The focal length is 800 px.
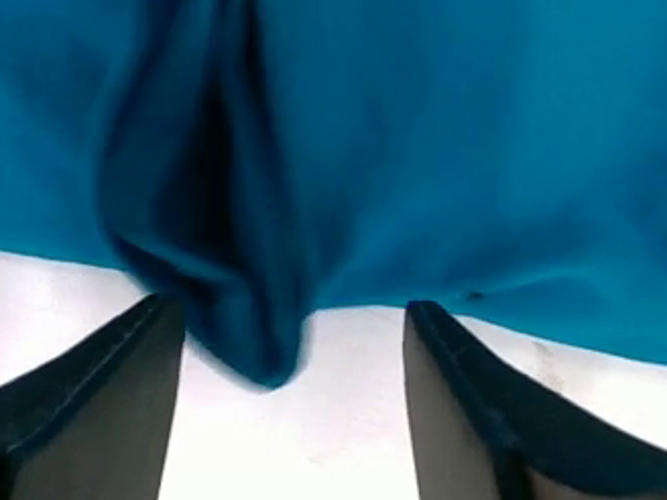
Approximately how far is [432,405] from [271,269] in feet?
0.190

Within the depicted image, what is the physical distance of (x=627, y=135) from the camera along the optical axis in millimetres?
176

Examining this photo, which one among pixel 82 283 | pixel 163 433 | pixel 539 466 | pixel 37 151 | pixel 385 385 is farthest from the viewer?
pixel 385 385

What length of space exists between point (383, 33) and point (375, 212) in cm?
3.8

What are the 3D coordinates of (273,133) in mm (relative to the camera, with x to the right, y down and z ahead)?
(-12, -24, 163)

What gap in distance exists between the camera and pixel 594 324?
7.61 inches

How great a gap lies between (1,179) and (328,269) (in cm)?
7.3

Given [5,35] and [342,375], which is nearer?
[5,35]

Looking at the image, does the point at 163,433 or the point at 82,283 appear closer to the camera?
the point at 163,433

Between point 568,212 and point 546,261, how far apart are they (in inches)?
0.48

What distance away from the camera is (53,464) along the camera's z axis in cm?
8.4

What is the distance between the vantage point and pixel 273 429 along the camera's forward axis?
21.2 cm

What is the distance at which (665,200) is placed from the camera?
0.595ft

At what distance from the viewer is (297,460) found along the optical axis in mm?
217

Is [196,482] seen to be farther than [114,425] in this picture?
Yes

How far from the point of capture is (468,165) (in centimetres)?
17.1

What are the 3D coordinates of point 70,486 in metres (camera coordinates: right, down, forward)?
(-0.030, 0.027, 0.089)

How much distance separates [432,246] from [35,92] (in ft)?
0.293

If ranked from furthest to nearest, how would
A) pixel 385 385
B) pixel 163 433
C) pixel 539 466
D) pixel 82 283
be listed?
pixel 385 385 → pixel 82 283 → pixel 163 433 → pixel 539 466

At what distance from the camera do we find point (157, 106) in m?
0.156

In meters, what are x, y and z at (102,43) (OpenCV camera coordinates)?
(-0.045, -0.040, 0.153)

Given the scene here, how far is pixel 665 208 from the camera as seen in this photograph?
0.182 metres
